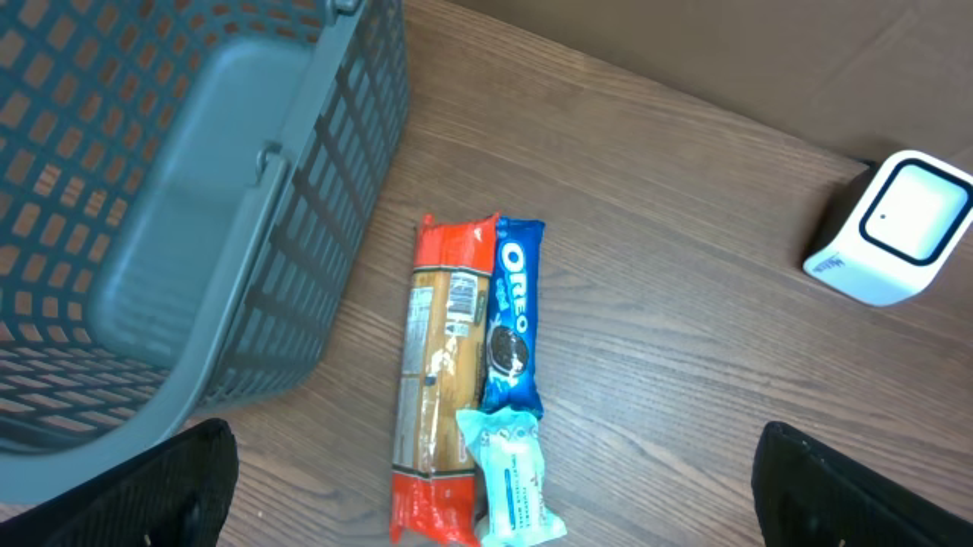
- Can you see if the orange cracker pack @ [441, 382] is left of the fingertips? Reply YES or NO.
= YES.
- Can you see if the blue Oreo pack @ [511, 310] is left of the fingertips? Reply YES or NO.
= NO.
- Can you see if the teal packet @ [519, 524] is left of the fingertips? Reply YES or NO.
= NO.
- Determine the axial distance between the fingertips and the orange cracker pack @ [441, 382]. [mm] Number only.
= 275
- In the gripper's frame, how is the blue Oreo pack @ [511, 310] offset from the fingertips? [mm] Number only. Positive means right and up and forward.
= [22, -161, 329]
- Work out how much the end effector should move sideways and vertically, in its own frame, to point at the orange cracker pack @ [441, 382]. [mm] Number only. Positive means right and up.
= [-40, -202]
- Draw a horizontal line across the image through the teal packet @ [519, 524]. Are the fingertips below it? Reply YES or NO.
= NO.
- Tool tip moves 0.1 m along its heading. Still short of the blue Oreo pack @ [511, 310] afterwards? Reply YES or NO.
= YES.
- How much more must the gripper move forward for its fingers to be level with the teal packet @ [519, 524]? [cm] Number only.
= 20.6
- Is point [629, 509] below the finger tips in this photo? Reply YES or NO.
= YES.
